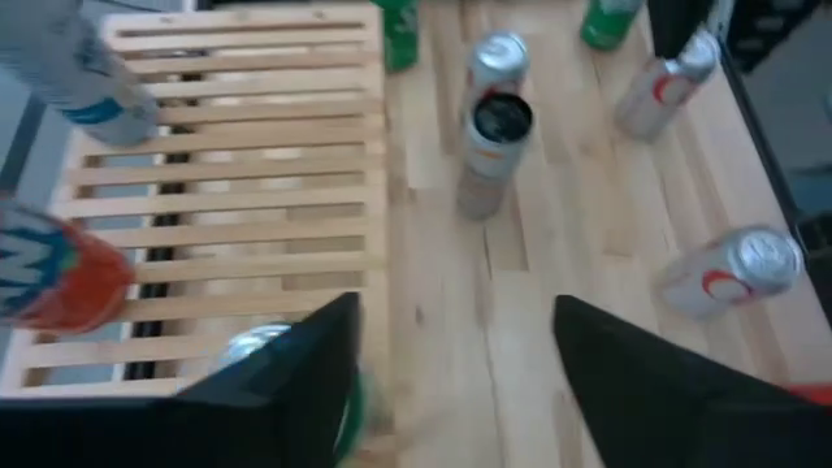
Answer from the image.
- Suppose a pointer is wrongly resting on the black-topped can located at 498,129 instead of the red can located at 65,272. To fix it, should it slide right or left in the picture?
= left
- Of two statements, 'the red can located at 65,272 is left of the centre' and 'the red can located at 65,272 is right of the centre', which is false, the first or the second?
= the second
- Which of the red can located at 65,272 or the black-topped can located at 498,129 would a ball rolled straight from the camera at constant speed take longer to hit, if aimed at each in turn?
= the black-topped can
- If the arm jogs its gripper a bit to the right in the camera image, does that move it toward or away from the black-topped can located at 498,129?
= toward
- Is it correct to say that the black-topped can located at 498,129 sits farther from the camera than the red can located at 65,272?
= yes
